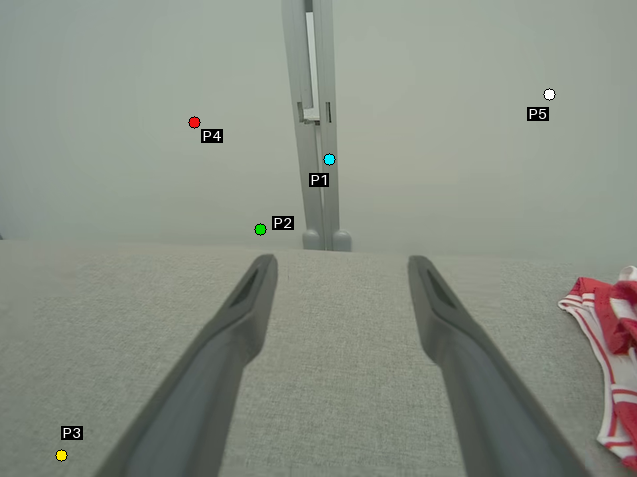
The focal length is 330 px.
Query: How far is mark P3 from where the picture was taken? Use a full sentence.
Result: Mark P3 sits 0.205 metres from the camera.
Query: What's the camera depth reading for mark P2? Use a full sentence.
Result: The z-distance from the camera to mark P2 is 0.754 metres.
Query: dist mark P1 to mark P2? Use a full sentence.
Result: The estimated distance from mark P2 to mark P1 is 0.237 metres.
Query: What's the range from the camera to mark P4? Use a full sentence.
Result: Along the camera's viewing axis, mark P4 is 0.657 metres out.
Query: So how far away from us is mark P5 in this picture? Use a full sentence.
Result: In this image, the depth of mark P5 is roughly 0.500 metres.
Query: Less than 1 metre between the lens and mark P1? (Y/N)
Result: Y
